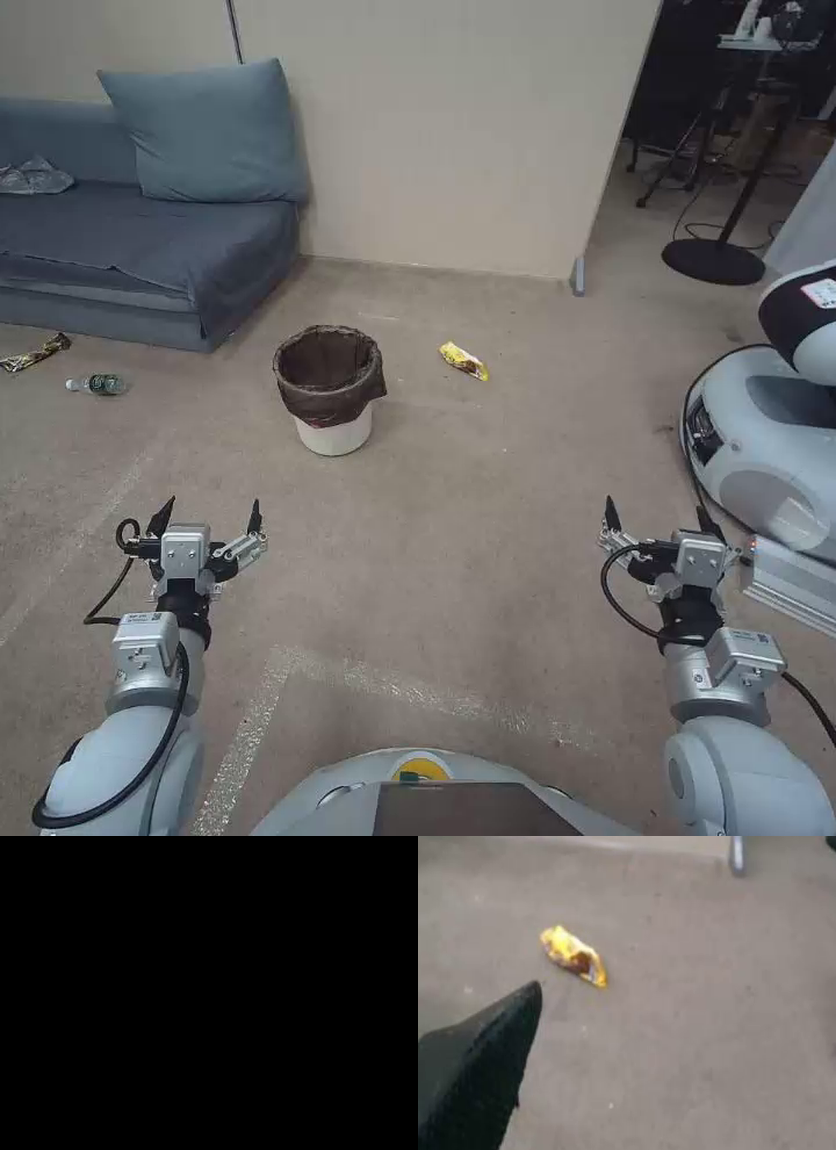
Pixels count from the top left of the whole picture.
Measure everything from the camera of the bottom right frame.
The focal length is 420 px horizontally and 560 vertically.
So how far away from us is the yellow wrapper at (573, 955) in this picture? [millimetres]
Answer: 1029 millimetres
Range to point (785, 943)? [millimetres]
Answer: 1129 millimetres
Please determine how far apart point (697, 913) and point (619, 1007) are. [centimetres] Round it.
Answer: 44 centimetres
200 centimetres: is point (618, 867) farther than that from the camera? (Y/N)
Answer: N
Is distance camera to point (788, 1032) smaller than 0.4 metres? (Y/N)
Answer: N
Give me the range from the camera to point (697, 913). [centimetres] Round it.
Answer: 123 centimetres
